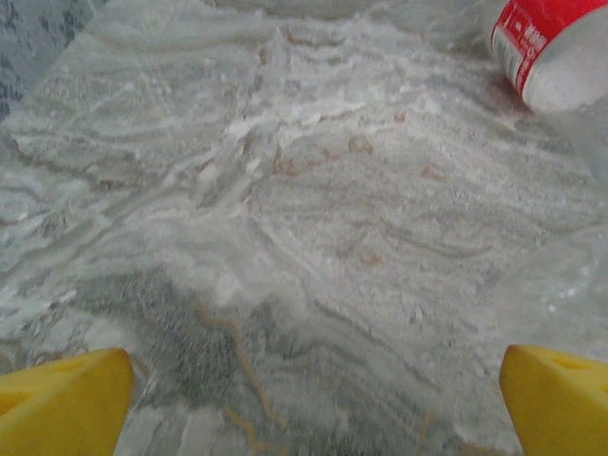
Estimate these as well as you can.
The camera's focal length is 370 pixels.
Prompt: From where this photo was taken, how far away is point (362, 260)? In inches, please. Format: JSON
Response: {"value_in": 6.7}

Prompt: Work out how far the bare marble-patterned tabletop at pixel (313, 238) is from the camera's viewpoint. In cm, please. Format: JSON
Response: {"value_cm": 17.7}

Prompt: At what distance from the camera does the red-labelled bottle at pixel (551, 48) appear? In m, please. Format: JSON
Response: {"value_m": 0.182}

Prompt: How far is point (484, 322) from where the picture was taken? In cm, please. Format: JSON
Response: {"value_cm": 15.0}

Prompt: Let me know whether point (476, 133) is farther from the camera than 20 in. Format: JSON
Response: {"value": false}

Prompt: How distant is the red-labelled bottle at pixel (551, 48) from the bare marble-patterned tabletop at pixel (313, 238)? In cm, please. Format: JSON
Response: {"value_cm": 15.1}

